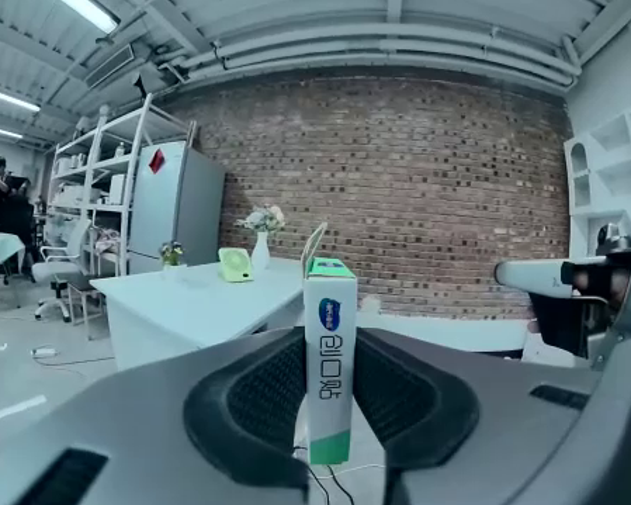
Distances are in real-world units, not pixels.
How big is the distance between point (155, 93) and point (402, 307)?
3579 mm

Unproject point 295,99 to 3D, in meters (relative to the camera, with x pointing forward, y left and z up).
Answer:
(1.616, 0.192, 1.377)

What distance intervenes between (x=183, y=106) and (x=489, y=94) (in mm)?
3228

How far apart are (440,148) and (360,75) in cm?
97.2

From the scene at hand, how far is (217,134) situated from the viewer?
5.989ft

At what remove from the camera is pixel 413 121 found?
1421 mm

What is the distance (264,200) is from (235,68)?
1.365m

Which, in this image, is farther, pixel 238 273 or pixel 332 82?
pixel 332 82

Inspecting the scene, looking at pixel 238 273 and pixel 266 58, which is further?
pixel 266 58

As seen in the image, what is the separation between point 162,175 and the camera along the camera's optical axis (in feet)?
4.242

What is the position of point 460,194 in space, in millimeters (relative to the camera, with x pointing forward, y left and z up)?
(1412, -1132, 422)

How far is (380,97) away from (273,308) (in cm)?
180.7

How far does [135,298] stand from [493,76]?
9.331ft

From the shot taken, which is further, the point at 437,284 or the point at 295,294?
the point at 437,284

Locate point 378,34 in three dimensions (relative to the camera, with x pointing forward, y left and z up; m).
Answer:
(1.154, -0.512, 1.768)

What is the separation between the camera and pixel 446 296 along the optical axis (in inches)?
60.09

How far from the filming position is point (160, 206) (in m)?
1.317

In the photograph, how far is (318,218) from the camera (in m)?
1.686

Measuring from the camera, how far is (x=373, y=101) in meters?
1.474

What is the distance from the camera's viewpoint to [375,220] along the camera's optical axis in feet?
5.198

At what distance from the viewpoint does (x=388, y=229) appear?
5.153 feet
